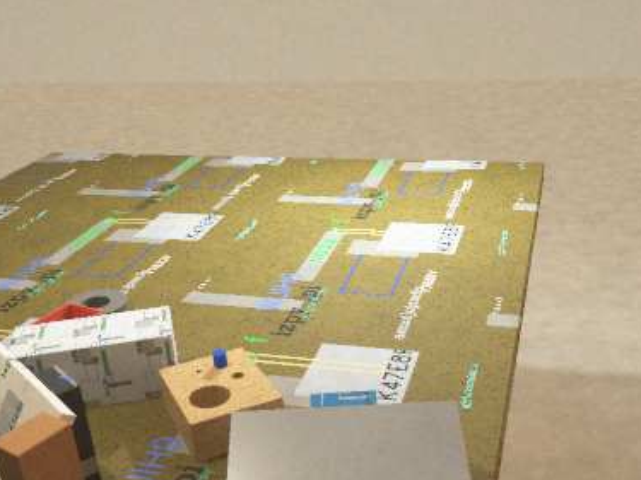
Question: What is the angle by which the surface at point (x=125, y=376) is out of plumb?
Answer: 0°.

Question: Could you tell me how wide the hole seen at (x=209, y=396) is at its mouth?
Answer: 0.036 metres.

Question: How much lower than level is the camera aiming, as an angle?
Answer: 22°.

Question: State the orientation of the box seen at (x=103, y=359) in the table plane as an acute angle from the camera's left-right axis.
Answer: 11°.

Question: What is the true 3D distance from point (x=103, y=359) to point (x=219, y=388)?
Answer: 0.115 metres.

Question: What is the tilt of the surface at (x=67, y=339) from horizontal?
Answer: 0°.

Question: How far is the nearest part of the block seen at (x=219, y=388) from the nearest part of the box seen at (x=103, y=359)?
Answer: 0.009 metres.

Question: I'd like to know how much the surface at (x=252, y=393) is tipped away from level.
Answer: 0°.

